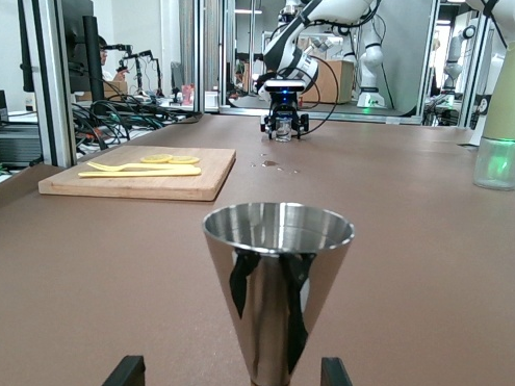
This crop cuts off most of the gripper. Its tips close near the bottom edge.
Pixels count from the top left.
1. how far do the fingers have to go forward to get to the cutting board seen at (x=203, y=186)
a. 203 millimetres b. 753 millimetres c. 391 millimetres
c.
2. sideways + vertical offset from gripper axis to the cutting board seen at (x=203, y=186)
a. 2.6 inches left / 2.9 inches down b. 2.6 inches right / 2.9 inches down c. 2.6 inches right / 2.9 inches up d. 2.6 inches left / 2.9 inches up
d.
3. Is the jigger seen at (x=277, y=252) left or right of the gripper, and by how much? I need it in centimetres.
1.5 centimetres right
